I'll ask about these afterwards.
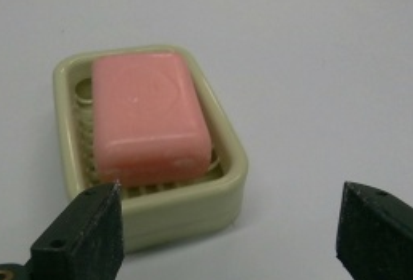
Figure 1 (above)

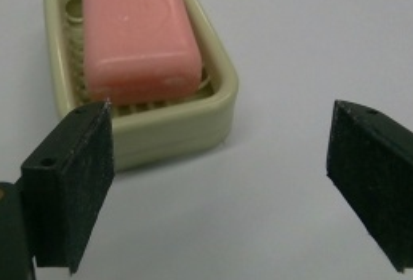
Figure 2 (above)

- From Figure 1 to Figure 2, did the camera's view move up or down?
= down
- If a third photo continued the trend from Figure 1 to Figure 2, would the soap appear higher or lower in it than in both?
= higher
